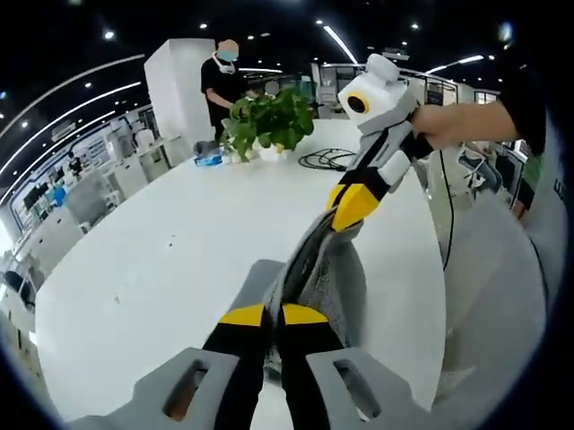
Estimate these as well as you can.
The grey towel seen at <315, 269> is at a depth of 150 mm.
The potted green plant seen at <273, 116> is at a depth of 597 mm.
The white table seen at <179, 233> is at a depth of 443 mm.
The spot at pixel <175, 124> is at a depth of 2567 mm.
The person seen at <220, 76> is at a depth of 1167 mm.
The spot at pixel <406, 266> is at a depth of 285 mm.
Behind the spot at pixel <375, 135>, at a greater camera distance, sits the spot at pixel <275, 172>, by 467 mm.
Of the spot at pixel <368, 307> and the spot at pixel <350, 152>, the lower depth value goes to the spot at pixel <368, 307>.
